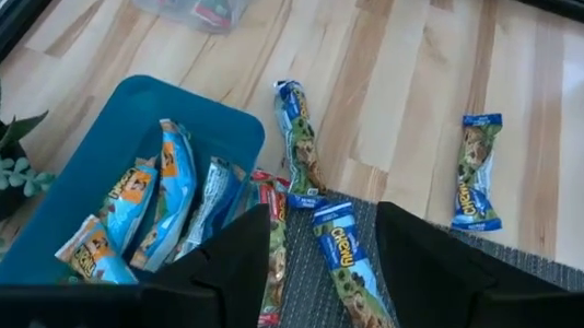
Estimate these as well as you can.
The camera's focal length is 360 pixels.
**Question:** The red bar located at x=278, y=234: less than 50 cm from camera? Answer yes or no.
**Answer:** Yes

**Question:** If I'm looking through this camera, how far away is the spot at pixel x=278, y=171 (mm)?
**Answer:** Approx. 344 mm

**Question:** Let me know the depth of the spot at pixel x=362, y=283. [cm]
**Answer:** Approx. 30 cm

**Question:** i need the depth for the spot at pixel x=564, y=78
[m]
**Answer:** Approx. 0.42 m

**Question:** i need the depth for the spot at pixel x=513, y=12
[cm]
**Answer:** Approx. 45 cm

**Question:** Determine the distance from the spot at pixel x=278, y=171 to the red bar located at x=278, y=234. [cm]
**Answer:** Approx. 7 cm

